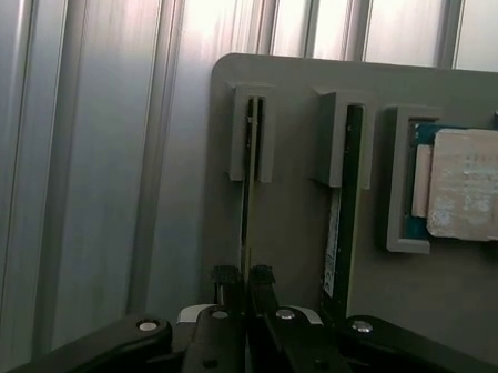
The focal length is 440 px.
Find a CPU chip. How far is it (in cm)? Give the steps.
Position in the image: (476, 183)
Opposite edges: (475, 240), (486, 130)
Apparent size = sqrt((486 - 475)^2 + (240 - 130)^2) = 111 px
True size ≈ 4.2 cm
Depth = focal length * true size / apparent size = 440 * 4.2 / 111 = 16.6 cm
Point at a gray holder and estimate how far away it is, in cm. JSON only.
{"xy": [292, 199], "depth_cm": 17.7}
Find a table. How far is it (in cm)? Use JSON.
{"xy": [81, 142], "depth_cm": 18.7}
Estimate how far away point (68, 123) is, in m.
0.187
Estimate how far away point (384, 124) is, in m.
0.175
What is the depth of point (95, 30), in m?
0.185
